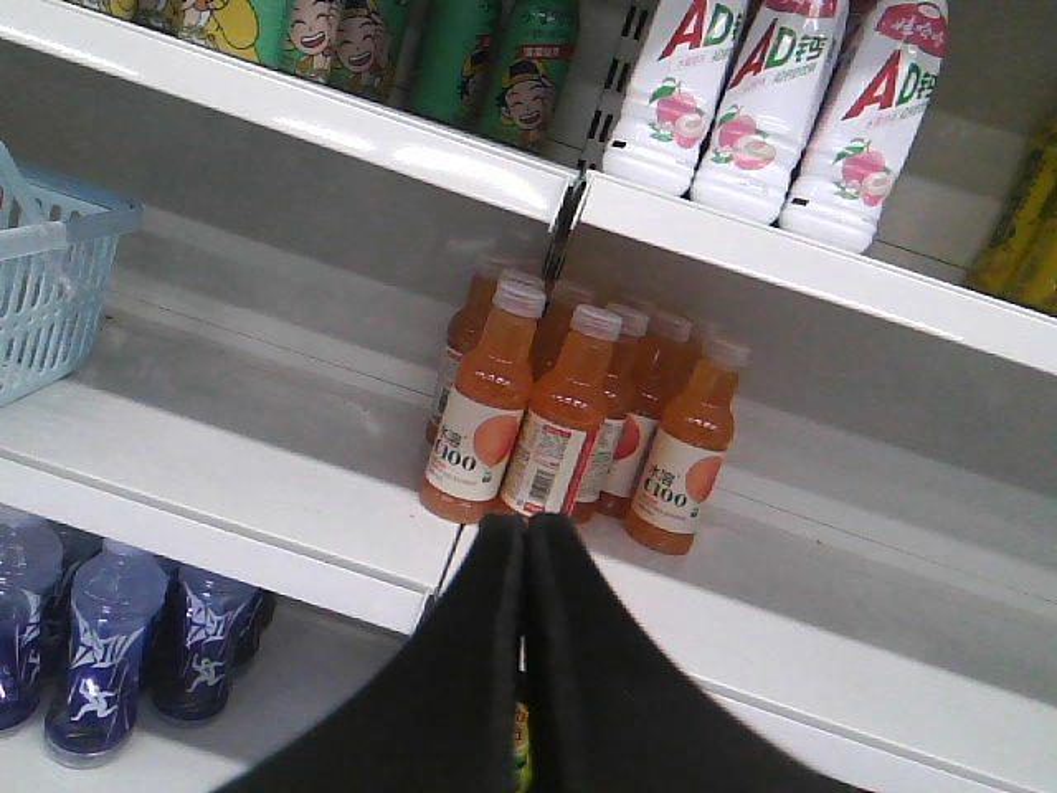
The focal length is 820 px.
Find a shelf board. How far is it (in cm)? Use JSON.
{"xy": [486, 172], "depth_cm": 47.7}
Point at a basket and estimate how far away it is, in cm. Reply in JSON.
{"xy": [63, 223], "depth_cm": 56.5}
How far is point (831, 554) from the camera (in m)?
0.855
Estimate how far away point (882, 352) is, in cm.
83.2
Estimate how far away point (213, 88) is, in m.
0.474
